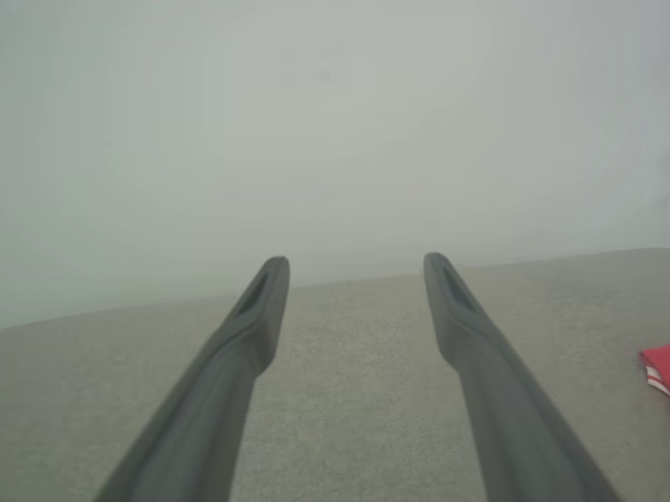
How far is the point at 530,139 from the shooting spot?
57.5 centimetres

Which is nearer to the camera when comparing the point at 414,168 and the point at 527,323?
the point at 527,323

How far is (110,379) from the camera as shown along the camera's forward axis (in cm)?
32.1

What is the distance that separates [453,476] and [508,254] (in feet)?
1.822

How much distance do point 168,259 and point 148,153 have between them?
0.170 metres

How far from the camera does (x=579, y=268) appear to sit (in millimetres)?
454

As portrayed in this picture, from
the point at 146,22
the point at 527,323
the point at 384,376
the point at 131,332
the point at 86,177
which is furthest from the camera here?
the point at 86,177

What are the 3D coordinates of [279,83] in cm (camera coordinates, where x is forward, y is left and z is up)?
(49.4, 7.9, 24.2)

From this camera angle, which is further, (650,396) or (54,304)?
(54,304)

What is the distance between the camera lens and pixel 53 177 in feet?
1.683

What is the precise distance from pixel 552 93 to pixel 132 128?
66.7 cm

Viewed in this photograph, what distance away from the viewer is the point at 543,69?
1.726ft

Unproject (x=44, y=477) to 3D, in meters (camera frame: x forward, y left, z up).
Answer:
(0.240, 0.193, -0.150)

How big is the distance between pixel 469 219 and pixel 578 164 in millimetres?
243

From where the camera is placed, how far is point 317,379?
29.9cm

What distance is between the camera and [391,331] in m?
0.351

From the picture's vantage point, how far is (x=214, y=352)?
7.3 centimetres

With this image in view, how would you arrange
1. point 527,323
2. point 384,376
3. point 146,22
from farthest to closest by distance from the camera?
point 146,22
point 527,323
point 384,376

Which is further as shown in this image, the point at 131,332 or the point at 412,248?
the point at 412,248

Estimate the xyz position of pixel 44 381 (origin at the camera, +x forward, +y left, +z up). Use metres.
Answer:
(0.327, 0.259, -0.116)

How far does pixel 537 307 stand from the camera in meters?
0.371

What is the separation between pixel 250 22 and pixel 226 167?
202 mm

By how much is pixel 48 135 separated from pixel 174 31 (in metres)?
0.224
